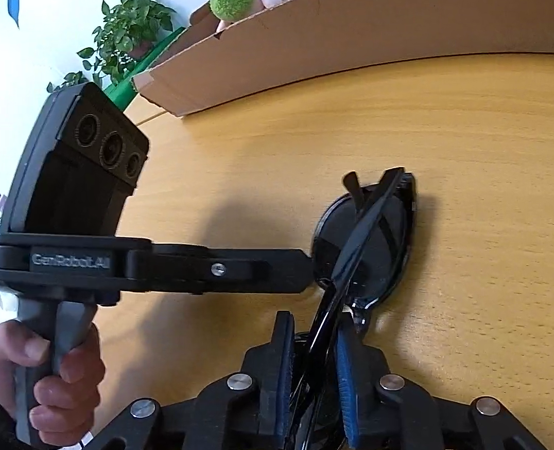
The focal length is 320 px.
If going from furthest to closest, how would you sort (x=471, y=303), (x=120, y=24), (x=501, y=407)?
(x=120, y=24), (x=471, y=303), (x=501, y=407)

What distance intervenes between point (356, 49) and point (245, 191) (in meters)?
0.134

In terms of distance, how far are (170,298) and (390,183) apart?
0.166m

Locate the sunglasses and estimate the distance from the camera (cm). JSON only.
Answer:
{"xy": [366, 249], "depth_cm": 12.5}

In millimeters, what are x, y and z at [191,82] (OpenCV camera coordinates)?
(-89, -145, 293)

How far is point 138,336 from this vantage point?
21.6 cm

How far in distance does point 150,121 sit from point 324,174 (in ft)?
1.346

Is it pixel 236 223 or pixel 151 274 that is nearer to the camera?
pixel 151 274

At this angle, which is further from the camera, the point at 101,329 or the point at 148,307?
the point at 101,329

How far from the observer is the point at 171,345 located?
18.9 cm

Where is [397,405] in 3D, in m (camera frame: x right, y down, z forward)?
(0.029, 0.044, 0.065)

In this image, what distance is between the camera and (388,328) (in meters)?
0.119

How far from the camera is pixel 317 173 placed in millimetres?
189

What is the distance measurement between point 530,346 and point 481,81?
15.7 cm

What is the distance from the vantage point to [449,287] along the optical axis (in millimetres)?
112

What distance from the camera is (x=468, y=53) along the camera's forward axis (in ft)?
0.545

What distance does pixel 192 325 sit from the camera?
7.32 inches

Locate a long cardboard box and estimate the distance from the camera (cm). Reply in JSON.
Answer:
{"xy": [392, 17], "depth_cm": 16.5}

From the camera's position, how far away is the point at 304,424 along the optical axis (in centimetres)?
9.9
